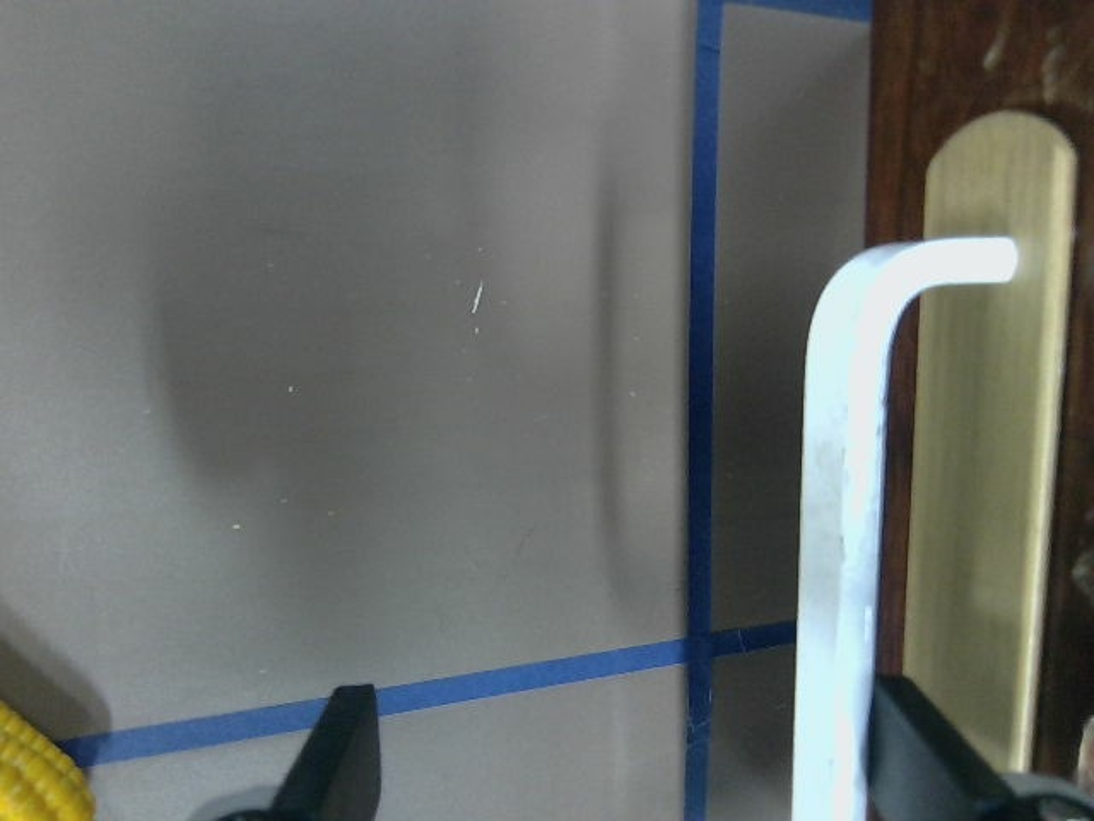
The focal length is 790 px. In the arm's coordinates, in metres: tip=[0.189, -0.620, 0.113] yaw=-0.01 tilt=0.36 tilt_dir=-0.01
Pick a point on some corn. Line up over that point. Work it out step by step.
Corn: pixel (43, 787)
Where the gripper would land: (470, 547)
Offset right in the image ≈ -0.124 m
Offset up in the image ≈ -0.041 m
Image right, in the arm's axes = (cos(yaw), sin(yaw)) = (cos(-0.01), sin(-0.01)) = (1.000, -0.010)
Image up, in the arm's axes = (-sin(yaw), cos(yaw)) = (0.010, 1.000)
Move = offset right · image right + offset up · image up = -0.124 · (1.000, -0.010) + (-0.041) · (0.010, 1.000) = (-0.124, -0.040) m
Target = tip + move = (0.189, -0.620) + (-0.124, -0.040) = (0.065, -0.660) m
Distance to move = √((-0.124)² + (-0.040)²) = 0.130 m
Lined up to begin with (within 0.02 m)? 0.130 ≥ 0.02, so no
